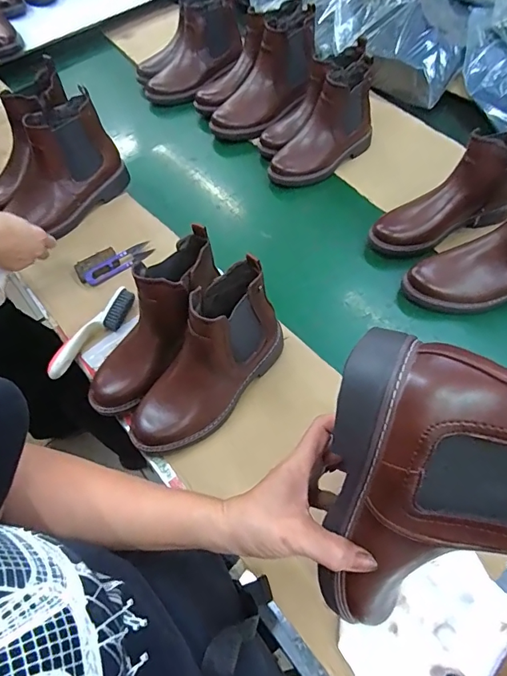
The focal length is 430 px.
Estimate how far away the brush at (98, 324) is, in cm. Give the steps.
Edges: (133, 293), (49, 378)
Real size across the line of sight ≈ 17.5 cm
Size in the image = √((133 − 49)² + (378 − 293)²) = 120 px
Depth = focal length × real size / size in the image = 430 × 17.5 / 120 = 62.7 cm
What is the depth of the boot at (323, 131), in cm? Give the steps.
Edges: (367, 56), (283, 187)
Real size across the line of sight ≈ 29.7 cm
Size in the image = √((367 − 283)² + (187 − 56)²) = 156 px
Depth = focal length × real size / size in the image = 430 × 29.7 / 156 = 81.9 cm
